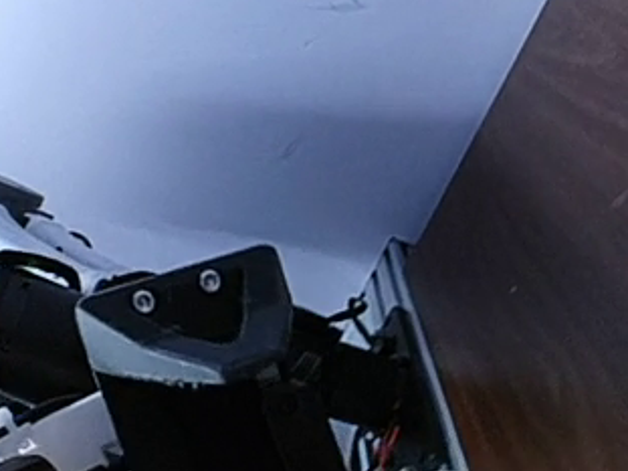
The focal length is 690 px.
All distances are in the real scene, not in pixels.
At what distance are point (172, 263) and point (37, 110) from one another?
0.216 m

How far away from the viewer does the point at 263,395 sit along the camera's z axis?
8.61 inches

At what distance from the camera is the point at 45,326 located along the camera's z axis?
0.269m

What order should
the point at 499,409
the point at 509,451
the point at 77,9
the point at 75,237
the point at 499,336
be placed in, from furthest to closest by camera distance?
the point at 77,9
the point at 75,237
the point at 499,336
the point at 499,409
the point at 509,451

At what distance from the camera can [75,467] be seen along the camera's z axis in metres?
0.210

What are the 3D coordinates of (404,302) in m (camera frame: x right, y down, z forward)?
(0.083, 0.062, 0.631)

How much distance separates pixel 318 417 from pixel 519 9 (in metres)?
0.520

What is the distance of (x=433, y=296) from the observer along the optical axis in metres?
0.581

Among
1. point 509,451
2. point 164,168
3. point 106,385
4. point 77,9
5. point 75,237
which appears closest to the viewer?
point 106,385

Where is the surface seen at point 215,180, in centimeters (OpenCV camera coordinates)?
(-10.1, -5.4, 69.6)

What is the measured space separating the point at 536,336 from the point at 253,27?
0.397 meters

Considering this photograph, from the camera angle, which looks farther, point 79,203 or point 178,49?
point 79,203

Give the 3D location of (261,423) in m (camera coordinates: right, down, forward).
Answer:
(-0.018, 0.062, 0.221)

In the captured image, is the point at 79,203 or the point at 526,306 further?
the point at 79,203

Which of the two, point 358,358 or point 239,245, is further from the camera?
point 239,245

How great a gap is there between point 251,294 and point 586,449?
219mm

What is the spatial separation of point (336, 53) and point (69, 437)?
500 millimetres

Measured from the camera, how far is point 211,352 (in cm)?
15.8

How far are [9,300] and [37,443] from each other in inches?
3.00

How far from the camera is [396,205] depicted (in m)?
0.705

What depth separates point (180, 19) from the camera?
2.056ft

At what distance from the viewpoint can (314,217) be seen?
0.712m

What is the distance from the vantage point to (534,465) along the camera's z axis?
35.4 centimetres
